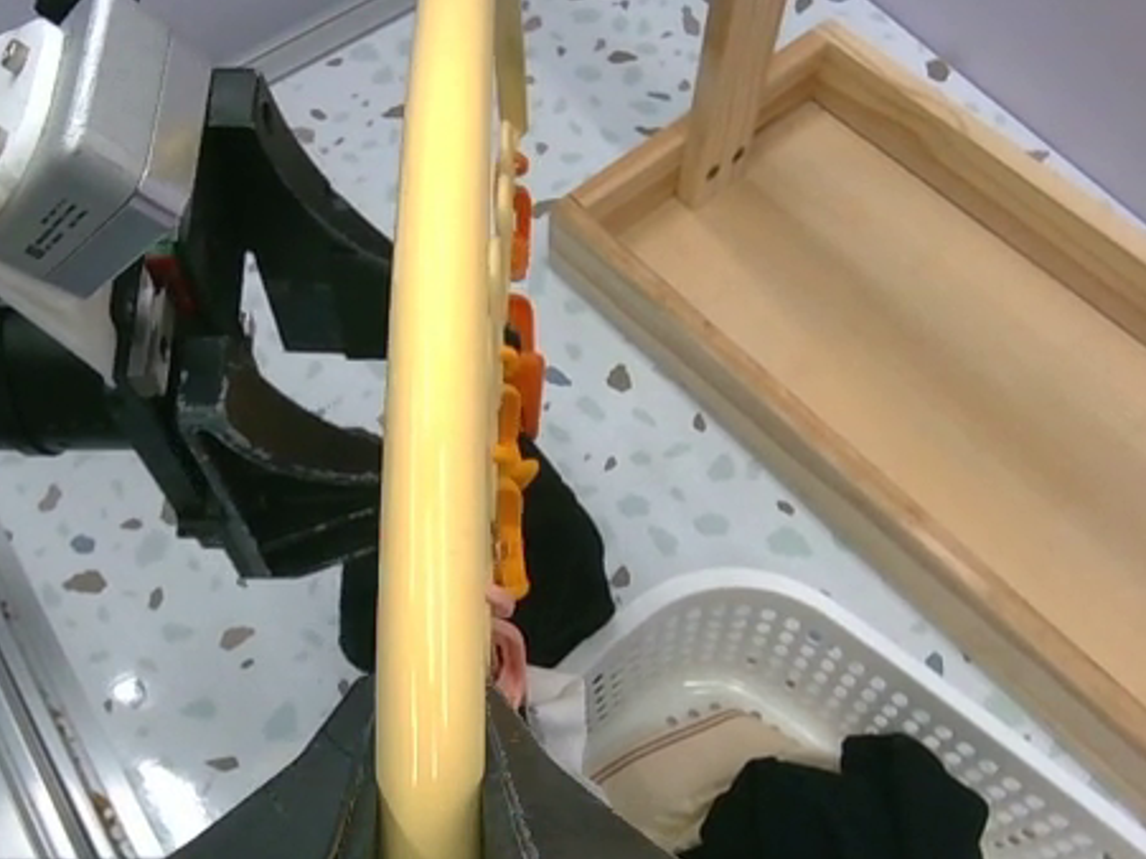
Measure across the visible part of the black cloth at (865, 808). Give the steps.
True span: about 11.1 cm
Edges: (712, 808), (987, 808)
Span in the image = 987 - 712 = 275 px
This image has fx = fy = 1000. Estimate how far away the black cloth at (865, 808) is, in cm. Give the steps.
Distance from the camera = focal length * true span / span in the image = 1000 * 11.1 / 275 = 40.4 cm
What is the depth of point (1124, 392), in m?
0.570
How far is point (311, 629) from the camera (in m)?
0.568
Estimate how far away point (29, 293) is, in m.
0.201
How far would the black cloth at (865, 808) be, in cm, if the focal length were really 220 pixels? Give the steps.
Distance from the camera = focal length * true span / span in the image = 220 * 11.1 / 275 = 8.9 cm
